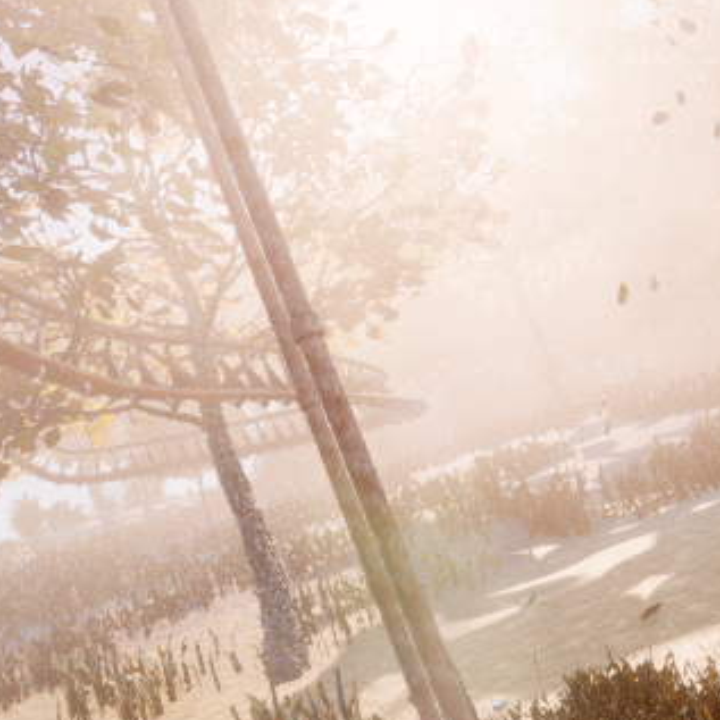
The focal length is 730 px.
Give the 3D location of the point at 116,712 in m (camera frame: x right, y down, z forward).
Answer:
(-5.30, 7.75, 17.18)

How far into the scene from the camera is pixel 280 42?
1231 centimetres

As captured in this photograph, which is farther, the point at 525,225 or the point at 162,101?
the point at 525,225

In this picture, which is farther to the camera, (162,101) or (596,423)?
(596,423)

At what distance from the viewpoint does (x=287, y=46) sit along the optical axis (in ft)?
41.2

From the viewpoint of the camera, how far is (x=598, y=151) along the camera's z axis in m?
42.9

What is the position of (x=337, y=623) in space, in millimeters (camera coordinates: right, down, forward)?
(-476, 6532, 18743)

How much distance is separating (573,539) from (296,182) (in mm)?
11989

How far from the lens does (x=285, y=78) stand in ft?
44.3

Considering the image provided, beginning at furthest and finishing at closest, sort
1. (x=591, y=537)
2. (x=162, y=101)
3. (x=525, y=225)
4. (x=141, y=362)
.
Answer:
(x=525, y=225)
(x=591, y=537)
(x=141, y=362)
(x=162, y=101)

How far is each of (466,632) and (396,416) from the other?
18.7 meters

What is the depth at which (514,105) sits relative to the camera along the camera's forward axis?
51.0 m

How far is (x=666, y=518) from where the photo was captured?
17.6 meters

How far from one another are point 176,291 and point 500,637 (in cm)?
1659

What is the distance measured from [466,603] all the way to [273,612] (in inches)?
172

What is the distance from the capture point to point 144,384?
52.8 ft

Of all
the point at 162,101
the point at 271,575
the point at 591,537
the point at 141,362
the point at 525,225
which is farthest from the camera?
the point at 525,225

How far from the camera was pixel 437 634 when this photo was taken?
424 cm

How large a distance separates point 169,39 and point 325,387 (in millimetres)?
4992

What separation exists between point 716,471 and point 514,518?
265 inches

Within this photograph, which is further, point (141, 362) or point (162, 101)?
point (141, 362)

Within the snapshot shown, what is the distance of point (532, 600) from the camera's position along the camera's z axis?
387 inches

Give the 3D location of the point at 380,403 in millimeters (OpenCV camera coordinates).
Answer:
(824, 1444, 25753)
